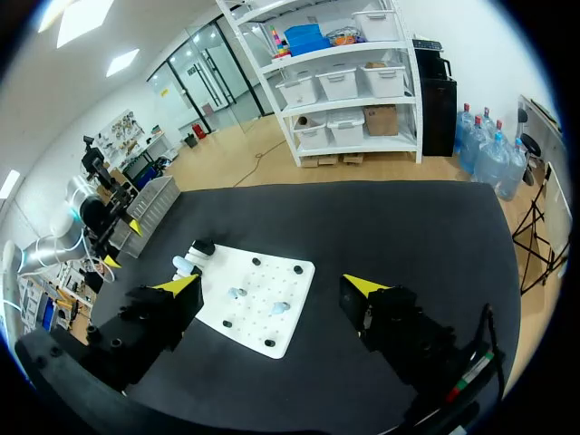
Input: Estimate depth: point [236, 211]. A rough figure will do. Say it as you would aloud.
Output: forty-six centimetres
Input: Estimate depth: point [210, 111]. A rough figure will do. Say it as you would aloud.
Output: three hundred sixty-two centimetres
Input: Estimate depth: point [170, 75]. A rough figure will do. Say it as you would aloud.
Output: two hundred ninety-six centimetres
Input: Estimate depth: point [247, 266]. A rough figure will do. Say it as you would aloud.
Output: thirty-three centimetres
